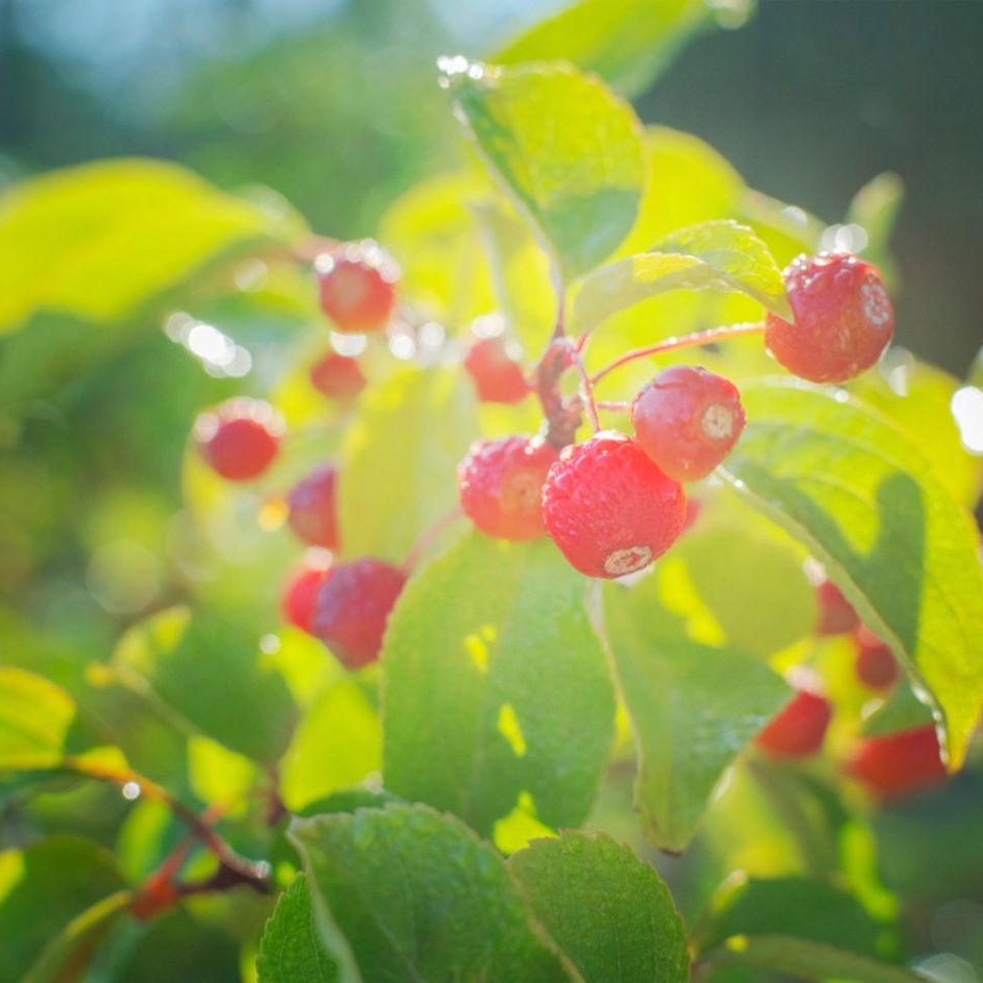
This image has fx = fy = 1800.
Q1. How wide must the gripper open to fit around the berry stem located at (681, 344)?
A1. My estimate is 0.1cm.

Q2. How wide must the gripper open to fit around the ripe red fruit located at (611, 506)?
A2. My estimate is 1.0cm.

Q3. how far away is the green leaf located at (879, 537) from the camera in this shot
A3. Its depth is about 14.1cm.

